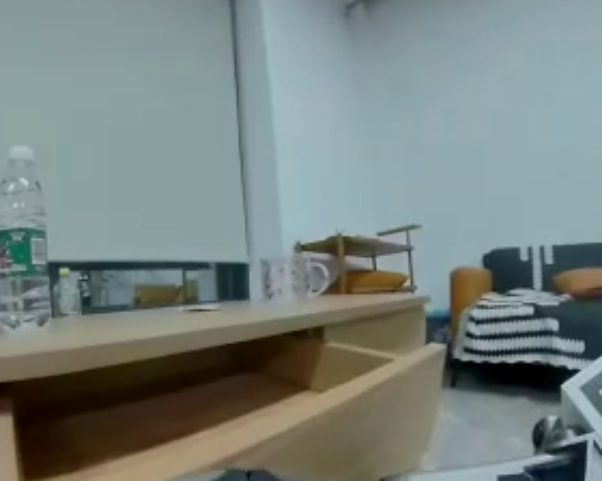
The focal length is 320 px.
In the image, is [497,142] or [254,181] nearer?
[254,181]

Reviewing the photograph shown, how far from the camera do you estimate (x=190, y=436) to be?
23.6 centimetres

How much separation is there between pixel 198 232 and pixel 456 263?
1.547 meters

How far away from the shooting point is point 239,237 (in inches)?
62.40

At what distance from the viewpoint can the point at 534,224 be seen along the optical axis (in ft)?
5.806

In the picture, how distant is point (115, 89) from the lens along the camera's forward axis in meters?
1.199

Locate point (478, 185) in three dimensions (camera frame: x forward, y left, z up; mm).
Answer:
(1978, -1091, 365)

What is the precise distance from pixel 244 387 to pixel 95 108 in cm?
126.5

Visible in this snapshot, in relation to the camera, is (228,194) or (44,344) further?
(228,194)

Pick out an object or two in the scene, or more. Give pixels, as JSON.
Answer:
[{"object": "drawer", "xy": [267, 413]}]

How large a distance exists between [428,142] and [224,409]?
2.245 m

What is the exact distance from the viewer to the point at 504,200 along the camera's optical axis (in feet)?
6.178

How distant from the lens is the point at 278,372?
422 millimetres

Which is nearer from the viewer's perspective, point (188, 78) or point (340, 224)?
point (188, 78)

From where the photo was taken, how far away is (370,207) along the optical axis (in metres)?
2.185

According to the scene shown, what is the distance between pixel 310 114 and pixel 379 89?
87.8 centimetres

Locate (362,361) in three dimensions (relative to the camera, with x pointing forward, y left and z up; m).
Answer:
(0.342, -0.071, -0.131)

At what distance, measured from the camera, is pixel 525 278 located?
65.32 inches
